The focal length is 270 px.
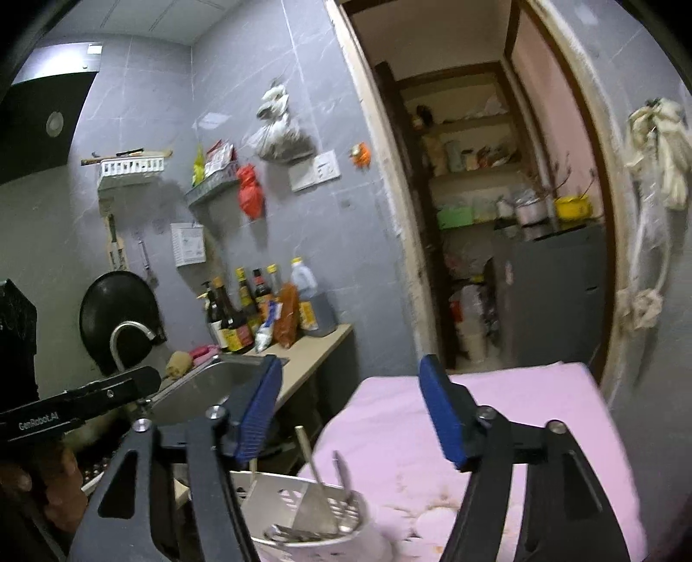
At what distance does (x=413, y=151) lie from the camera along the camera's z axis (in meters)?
1.382

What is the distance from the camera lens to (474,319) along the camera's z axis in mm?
1564

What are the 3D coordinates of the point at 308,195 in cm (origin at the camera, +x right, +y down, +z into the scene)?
(-12.6, -30.6, 80.0)

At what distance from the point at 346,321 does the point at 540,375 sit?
2.055 ft

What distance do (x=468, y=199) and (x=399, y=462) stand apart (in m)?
1.912

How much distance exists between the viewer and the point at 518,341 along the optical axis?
1016 millimetres

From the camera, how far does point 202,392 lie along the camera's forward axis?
29.77 inches

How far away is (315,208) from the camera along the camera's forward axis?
80.4cm

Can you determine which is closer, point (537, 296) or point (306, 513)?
point (306, 513)

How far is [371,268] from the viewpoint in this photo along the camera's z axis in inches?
31.44

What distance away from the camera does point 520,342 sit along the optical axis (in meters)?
1.012

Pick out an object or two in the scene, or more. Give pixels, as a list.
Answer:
- utensil holder [303, 519]

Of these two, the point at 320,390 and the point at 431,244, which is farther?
the point at 431,244

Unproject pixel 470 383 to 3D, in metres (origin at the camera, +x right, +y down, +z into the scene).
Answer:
(0.222, 0.165, 0.425)

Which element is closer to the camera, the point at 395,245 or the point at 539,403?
the point at 539,403

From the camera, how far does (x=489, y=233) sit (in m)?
1.707

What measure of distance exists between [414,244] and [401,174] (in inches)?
8.22

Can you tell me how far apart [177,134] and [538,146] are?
208.2 cm
